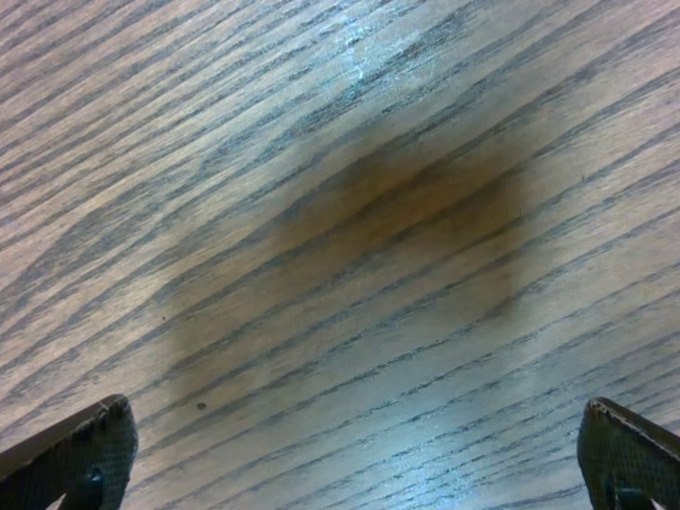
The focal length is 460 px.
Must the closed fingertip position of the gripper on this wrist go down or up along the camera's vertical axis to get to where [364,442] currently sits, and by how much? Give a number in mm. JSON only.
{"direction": "down", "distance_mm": 21}

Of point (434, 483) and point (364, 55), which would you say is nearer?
point (364, 55)

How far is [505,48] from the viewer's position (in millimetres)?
109

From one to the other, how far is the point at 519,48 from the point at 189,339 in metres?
0.117

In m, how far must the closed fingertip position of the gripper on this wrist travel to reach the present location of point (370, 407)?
0.040

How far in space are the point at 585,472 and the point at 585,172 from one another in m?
0.069

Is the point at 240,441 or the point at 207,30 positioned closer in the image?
the point at 207,30

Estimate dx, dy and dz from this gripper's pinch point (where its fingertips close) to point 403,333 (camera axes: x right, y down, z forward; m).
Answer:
(0.015, -0.013, 0.032)

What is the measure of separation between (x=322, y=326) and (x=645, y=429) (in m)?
0.078

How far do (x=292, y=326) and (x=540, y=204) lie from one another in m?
0.074

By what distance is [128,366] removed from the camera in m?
0.138

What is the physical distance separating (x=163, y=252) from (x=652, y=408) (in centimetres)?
14.3

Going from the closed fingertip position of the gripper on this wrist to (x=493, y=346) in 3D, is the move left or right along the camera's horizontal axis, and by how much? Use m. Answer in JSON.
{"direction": "right", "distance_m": 0.039}

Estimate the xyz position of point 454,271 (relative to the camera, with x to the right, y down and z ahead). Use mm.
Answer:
(30, 4, 122)

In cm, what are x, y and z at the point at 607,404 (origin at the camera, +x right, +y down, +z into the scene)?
(5.1, 2.9, 8.6)

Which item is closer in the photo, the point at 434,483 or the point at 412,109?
the point at 412,109

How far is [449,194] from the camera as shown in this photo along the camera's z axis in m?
0.117

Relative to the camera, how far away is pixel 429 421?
5.19 inches

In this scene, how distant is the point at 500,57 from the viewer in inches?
4.30

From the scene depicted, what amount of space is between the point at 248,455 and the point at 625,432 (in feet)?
0.342

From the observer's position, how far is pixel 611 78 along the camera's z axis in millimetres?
107

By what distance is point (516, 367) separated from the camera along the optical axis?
12.6 centimetres

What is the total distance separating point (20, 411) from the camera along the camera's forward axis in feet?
0.478

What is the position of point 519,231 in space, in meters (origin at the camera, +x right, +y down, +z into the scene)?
(0.046, -0.006, 0.118)

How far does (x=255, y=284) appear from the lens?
0.128 m
